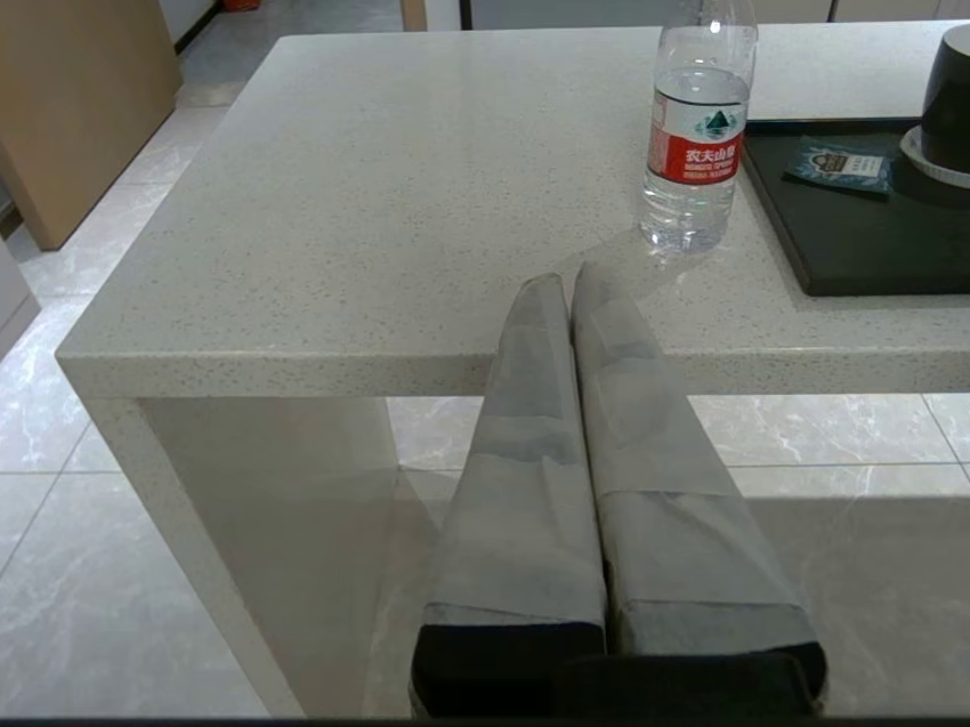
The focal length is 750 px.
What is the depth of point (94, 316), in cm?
49.9
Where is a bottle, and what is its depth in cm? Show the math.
Position in the image: (700, 93)
Endpoints: (653, 85), (749, 99)
Apparent size = sqrt((749 - 653)**2 + (99 - 85)**2) = 97 px
Real size ~ 6.1 cm
Depth = focal length * real size / apparent size = 750 * 6.1 / 97 = 47.2 cm
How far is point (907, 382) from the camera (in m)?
0.474
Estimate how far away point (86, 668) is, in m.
1.225
